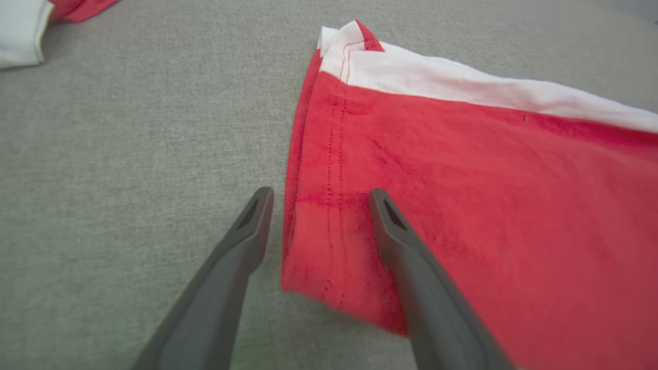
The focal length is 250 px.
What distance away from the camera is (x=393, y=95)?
14.7 centimetres

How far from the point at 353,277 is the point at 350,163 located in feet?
0.175

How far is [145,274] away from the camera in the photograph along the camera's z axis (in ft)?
0.315

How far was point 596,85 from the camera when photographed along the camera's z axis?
20.6cm

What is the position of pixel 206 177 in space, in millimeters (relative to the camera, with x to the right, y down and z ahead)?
(-56, 0, 115)

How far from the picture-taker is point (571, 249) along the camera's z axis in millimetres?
123

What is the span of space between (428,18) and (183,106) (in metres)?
0.197

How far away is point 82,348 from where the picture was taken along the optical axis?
8.4cm

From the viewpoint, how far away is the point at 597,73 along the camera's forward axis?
216 millimetres

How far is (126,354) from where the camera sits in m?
0.086

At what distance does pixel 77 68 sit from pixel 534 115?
269mm

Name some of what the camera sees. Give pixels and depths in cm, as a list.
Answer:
- garment [462,205]: 12.4 cm

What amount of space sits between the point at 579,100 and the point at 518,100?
39mm

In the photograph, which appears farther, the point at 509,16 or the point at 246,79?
the point at 509,16

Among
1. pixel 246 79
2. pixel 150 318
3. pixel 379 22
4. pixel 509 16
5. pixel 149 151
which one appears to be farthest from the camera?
pixel 509 16

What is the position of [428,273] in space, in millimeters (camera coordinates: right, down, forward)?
(27, 26, 67)

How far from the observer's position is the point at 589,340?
0.105 meters
